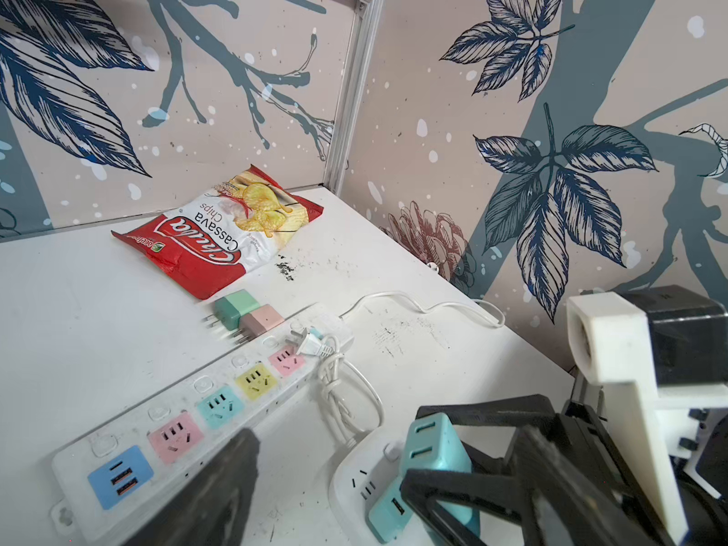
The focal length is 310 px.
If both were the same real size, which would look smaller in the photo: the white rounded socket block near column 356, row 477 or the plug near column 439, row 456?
the white rounded socket block

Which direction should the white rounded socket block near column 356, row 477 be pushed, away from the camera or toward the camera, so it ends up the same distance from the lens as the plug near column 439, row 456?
toward the camera

